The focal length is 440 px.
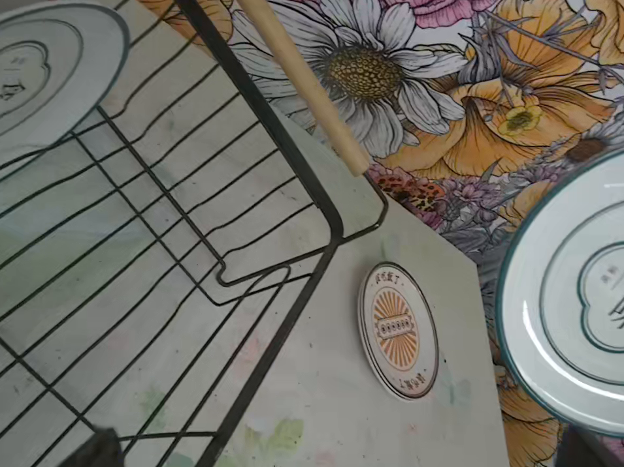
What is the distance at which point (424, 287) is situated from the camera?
0.756 m

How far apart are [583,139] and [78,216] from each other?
699mm

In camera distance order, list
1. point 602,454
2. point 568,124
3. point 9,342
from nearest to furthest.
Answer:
1. point 602,454
2. point 9,342
3. point 568,124

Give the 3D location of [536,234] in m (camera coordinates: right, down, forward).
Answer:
(0.131, 0.000, 0.247)

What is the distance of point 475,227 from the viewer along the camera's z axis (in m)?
0.875

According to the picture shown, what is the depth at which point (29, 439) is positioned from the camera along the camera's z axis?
0.315m

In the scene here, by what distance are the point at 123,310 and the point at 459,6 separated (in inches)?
18.42

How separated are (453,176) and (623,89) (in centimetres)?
27.5

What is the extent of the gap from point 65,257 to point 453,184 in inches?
24.08

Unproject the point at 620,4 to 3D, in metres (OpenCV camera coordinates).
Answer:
(0.367, -0.255, 0.482)

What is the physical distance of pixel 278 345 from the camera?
29.3 centimetres

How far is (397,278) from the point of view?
67.4cm

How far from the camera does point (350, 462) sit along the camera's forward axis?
0.508 metres

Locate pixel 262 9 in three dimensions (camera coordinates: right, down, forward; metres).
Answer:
(-0.035, -0.156, 0.321)

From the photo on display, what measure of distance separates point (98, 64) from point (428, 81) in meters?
0.418

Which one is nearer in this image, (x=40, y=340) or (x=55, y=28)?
(x=55, y=28)

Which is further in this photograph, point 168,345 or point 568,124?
point 568,124

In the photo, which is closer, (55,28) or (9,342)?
(55,28)

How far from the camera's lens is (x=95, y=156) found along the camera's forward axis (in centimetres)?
40.8

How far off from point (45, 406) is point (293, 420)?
230mm

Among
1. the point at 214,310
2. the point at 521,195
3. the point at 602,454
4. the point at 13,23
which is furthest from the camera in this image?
the point at 521,195

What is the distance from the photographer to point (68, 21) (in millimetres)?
267

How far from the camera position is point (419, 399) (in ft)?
2.092
